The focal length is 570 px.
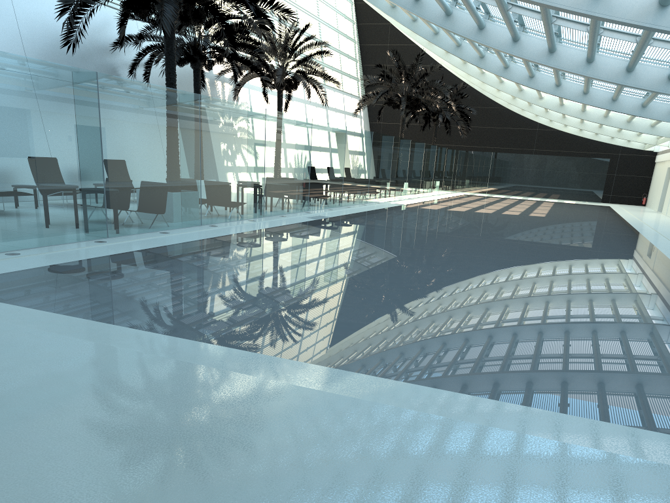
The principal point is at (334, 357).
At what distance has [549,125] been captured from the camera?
1425 inches

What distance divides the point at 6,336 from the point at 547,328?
528 centimetres

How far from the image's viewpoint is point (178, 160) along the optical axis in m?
11.4

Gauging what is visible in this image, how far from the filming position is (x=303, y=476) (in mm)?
2949

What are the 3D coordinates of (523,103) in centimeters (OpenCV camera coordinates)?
(1023, -1380, 3103)

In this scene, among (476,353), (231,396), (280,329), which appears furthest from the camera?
(280,329)

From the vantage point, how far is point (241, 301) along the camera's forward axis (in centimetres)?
653

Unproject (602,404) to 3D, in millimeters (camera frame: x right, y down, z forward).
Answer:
(1995, 348, 4258)

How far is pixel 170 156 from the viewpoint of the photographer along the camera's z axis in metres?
11.2

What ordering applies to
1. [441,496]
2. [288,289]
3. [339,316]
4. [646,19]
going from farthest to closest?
[646,19]
[288,289]
[339,316]
[441,496]

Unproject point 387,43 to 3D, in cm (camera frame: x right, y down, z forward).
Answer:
(359, -2138, 3886)

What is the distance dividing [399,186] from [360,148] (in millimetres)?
5926

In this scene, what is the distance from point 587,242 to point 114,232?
11.4 metres

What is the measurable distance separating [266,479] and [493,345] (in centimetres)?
331

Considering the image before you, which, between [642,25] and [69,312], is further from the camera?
[642,25]

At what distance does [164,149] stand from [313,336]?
7.43m

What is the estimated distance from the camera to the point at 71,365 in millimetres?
4206

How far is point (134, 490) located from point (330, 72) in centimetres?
3658

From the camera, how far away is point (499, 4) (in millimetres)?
11406

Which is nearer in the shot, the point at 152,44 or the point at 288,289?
the point at 288,289

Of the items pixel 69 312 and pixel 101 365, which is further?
pixel 69 312

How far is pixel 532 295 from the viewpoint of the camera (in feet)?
25.9

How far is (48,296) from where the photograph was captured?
20.4ft
